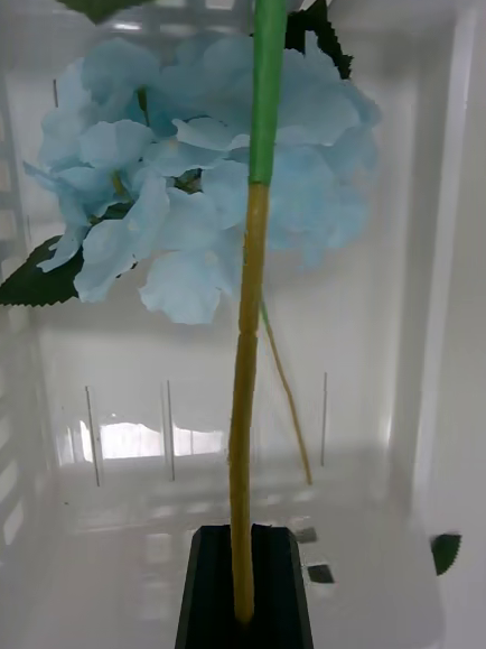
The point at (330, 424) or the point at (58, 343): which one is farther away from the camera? point at (330, 424)
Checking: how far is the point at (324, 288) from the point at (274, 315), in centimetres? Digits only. 3.8
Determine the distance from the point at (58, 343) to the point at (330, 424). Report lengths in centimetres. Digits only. 19.5
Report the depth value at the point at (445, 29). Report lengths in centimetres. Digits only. 23.7
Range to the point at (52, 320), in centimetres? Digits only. 26.9
